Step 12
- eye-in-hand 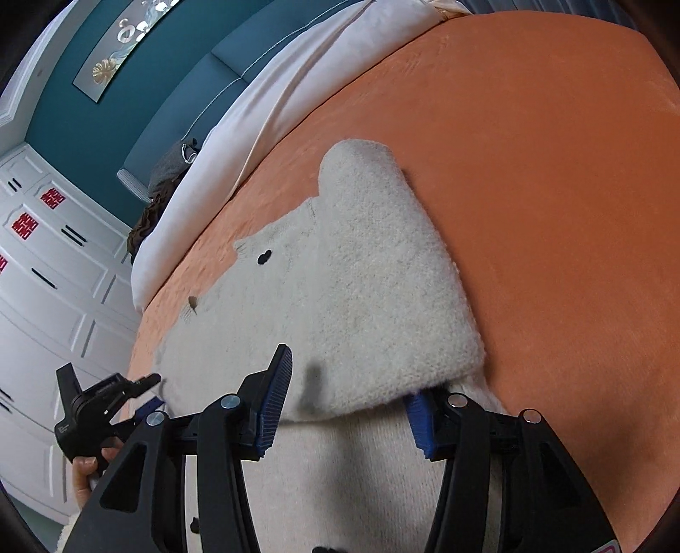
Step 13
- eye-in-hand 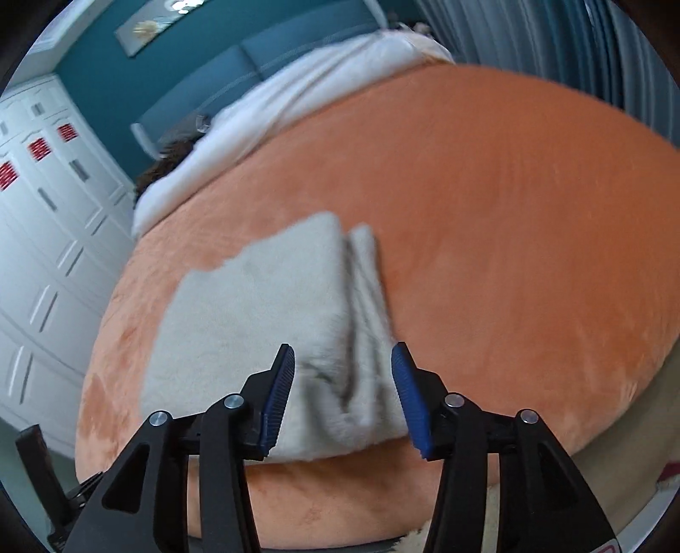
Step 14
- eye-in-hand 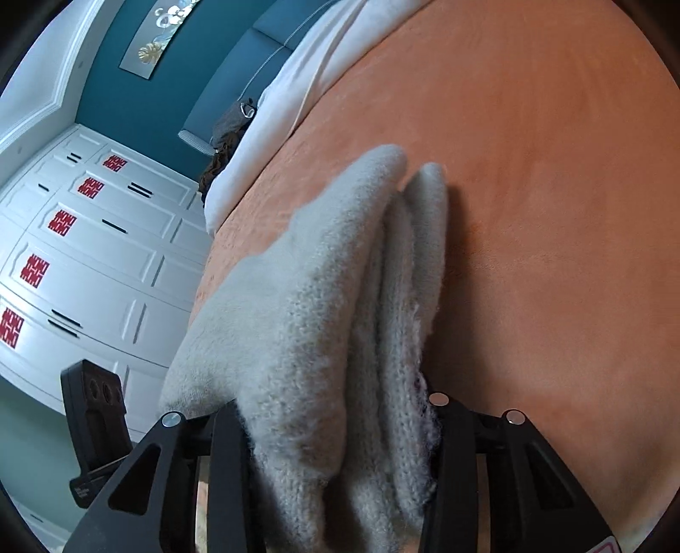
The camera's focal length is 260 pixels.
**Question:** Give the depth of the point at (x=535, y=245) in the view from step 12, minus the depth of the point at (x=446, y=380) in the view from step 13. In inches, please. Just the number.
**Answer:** -2.7

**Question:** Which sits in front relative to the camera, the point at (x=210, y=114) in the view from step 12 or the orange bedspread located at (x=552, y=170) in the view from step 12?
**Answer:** orange bedspread located at (x=552, y=170) in the view from step 12

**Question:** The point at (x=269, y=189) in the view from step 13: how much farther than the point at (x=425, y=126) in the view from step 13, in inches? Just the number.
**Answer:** 3.5

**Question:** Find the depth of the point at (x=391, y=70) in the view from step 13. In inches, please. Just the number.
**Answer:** 34.0

